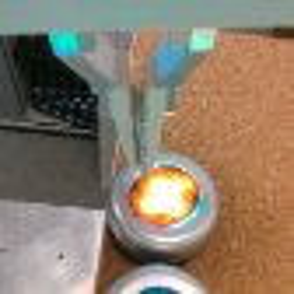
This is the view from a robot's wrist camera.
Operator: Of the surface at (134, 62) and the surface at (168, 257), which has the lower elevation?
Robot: the surface at (134, 62)
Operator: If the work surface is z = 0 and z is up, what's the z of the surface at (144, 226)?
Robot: about 0.038 m
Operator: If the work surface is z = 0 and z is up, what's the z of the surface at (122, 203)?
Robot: about 0.038 m
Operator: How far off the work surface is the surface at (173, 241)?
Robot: about 0.036 m
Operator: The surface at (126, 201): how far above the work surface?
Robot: about 0.039 m
